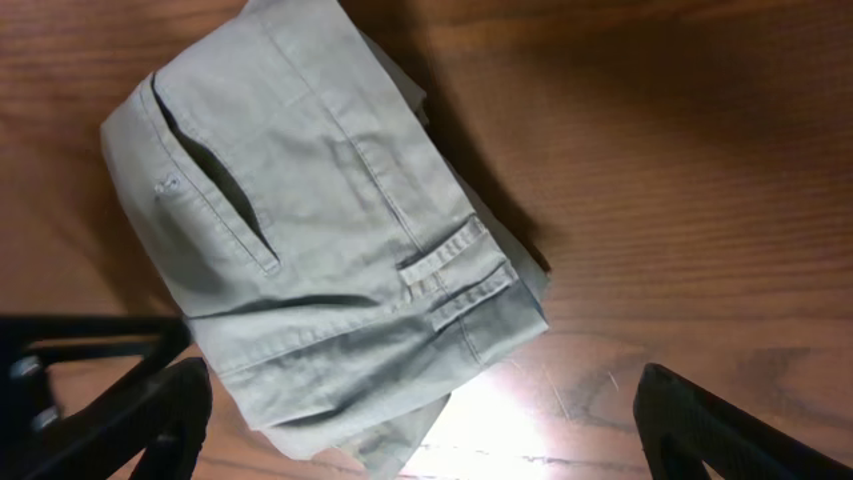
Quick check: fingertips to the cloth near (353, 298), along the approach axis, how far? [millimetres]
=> 124
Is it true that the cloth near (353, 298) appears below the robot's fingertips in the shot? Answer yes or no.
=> no
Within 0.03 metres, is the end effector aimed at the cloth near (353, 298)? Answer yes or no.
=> no
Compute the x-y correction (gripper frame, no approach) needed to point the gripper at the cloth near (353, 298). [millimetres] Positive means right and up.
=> -37, -54
